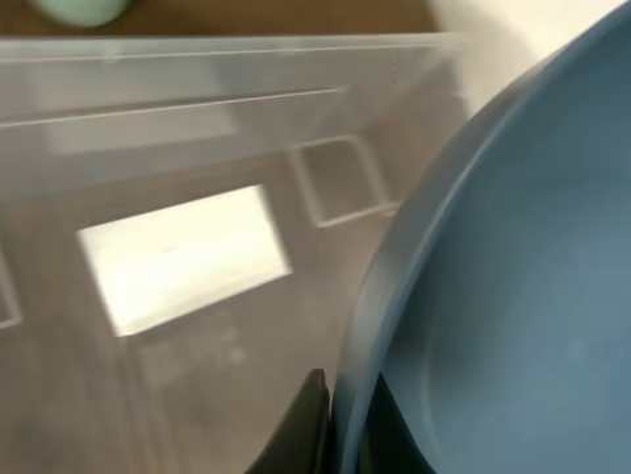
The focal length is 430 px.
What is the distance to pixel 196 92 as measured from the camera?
0.717ft

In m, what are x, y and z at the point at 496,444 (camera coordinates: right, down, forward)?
(0.054, 0.062, 0.124)

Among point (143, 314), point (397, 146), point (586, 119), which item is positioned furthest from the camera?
point (397, 146)

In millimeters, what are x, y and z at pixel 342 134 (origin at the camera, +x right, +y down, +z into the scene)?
(24, -89, 373)

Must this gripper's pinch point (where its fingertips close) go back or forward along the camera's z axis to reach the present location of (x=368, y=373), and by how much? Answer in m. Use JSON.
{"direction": "back", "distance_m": 0.026}

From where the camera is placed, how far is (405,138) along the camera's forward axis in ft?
1.383

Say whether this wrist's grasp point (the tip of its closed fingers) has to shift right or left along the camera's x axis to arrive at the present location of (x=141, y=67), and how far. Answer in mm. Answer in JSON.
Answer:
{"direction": "left", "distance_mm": 78}

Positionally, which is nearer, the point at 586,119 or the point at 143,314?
the point at 586,119

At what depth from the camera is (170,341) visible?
278mm

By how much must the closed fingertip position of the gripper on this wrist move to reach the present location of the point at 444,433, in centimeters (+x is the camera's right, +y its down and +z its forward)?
(3.3, 2.1, 2.3)

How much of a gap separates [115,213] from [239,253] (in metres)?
0.086

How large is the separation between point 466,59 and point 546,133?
0.421 m

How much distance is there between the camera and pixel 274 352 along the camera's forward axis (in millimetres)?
311

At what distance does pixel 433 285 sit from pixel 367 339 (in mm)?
40

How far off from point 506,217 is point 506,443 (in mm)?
70

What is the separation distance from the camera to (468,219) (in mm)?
104

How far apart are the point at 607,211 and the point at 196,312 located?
0.244 m

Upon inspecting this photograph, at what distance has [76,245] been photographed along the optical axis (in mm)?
264

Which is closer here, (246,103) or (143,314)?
(246,103)

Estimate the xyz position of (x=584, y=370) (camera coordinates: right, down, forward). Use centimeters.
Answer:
(8.4, 4.2, 12.9)

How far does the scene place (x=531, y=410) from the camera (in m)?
0.126

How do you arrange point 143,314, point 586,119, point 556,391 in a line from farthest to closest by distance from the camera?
1. point 143,314
2. point 556,391
3. point 586,119

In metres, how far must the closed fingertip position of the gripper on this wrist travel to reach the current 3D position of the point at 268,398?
0.225

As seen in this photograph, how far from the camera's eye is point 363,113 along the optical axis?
1.132ft

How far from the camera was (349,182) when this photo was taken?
1.234ft

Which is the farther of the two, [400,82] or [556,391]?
[400,82]

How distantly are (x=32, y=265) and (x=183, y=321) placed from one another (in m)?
0.092
